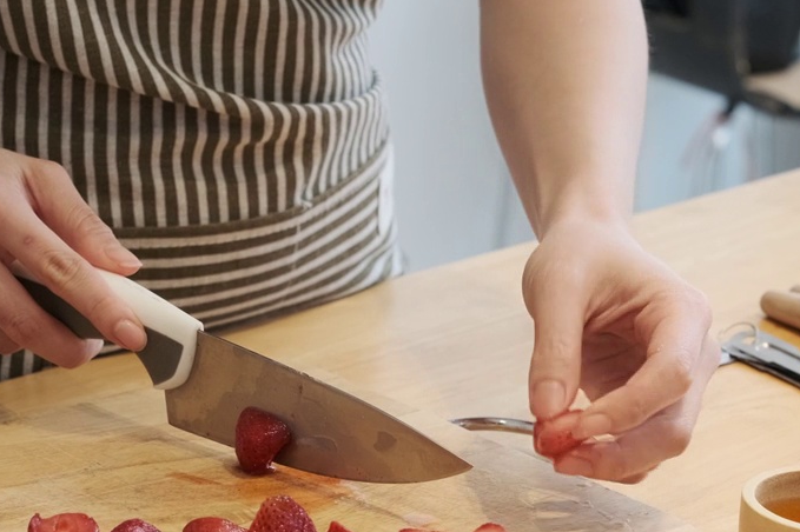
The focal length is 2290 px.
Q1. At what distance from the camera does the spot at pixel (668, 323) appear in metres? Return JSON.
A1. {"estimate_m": 1.14}

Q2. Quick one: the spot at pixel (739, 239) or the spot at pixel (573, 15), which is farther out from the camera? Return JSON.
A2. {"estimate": "spot at pixel (739, 239)"}

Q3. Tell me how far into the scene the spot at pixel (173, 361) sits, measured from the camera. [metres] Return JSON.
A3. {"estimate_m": 1.22}

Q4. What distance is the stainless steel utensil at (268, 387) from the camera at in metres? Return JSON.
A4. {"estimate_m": 1.21}

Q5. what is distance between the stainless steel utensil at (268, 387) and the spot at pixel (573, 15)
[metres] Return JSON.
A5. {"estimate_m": 0.32}

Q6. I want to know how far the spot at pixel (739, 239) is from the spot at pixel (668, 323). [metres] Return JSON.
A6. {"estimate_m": 0.48}

